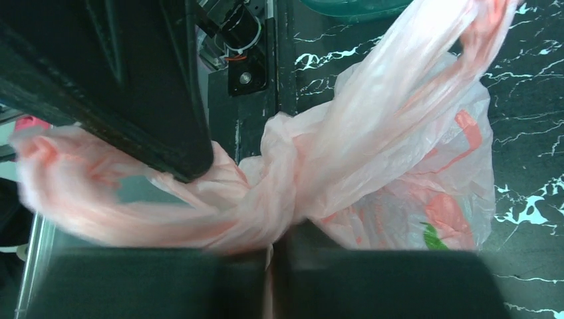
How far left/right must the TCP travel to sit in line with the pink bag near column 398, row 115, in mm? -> right 48
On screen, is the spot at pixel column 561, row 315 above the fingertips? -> no
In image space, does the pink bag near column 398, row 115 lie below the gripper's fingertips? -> no
